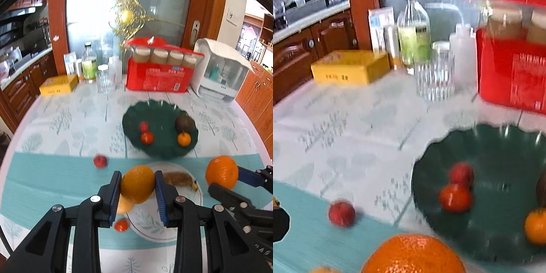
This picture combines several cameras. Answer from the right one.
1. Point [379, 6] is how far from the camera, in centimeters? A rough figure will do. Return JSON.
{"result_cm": 76}
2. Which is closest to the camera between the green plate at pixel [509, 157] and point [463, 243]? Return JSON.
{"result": "point [463, 243]"}
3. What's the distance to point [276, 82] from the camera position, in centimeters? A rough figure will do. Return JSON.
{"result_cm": 147}
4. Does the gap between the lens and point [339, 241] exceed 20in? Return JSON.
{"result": false}
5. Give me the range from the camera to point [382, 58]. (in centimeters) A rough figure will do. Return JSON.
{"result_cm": 70}
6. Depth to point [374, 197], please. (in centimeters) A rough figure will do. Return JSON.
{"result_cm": 39}
